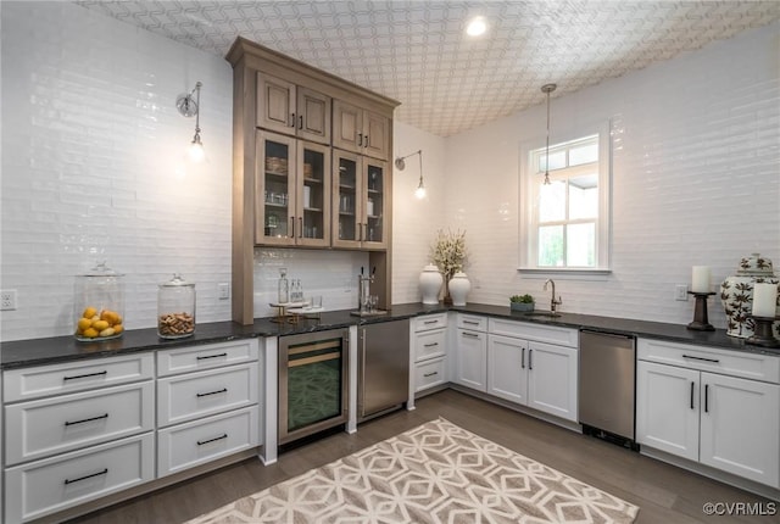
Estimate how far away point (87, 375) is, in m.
1.86
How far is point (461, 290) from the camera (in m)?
3.93
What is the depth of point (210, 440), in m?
2.26
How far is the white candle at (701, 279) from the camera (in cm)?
255.9
